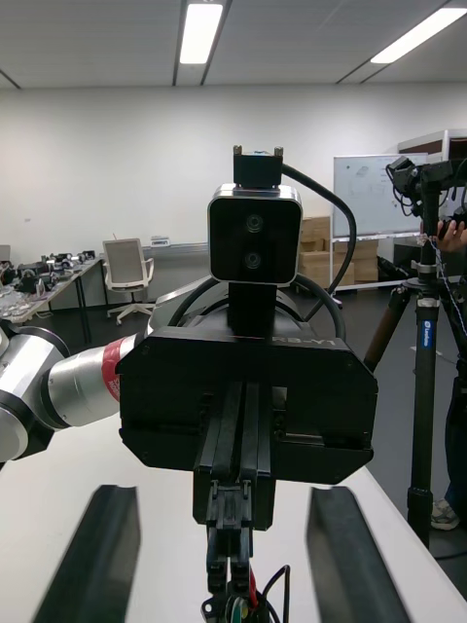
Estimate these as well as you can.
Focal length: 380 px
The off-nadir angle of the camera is 75°.
